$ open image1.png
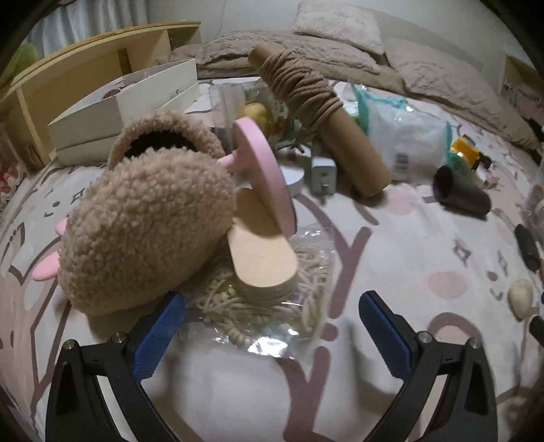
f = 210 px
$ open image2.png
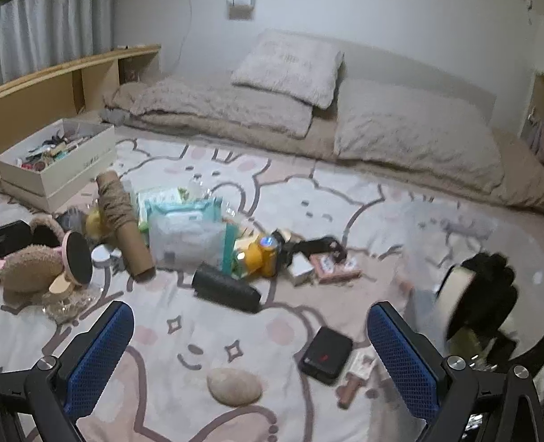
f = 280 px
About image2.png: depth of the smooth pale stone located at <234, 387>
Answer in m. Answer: 0.289 m.
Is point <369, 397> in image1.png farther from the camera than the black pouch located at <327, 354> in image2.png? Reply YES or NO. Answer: NO.
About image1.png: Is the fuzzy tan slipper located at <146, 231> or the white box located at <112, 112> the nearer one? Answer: The fuzzy tan slipper.
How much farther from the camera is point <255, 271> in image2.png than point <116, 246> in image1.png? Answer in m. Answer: 0.397 m.
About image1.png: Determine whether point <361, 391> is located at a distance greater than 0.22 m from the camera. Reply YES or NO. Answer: NO.
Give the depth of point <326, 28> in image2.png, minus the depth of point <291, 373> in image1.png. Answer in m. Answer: 0.883 m.
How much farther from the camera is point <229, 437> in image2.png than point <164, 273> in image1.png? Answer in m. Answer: 0.146 m.
